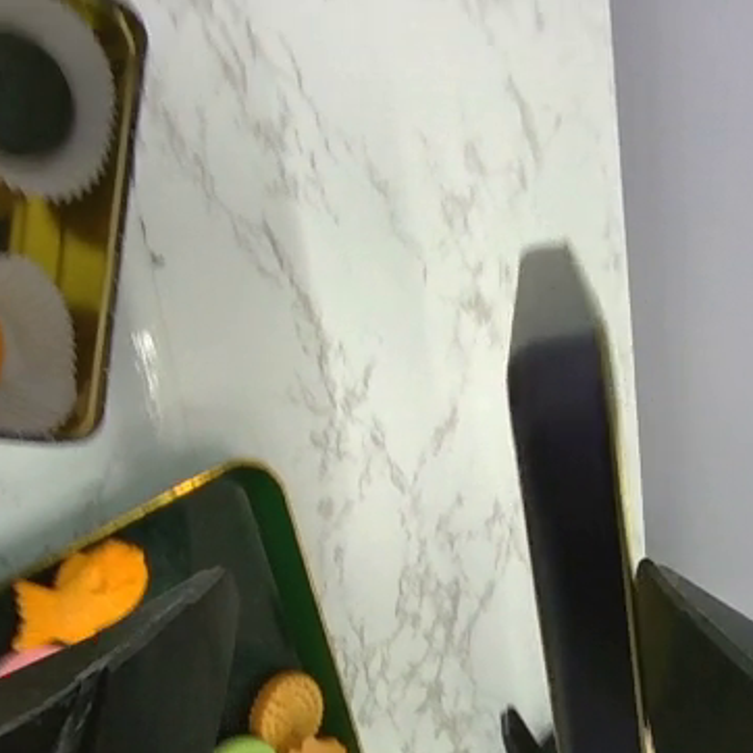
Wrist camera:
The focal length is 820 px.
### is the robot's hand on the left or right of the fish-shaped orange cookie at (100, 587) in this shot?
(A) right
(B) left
(A) right

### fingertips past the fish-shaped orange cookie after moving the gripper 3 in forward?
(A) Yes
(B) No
(B) No

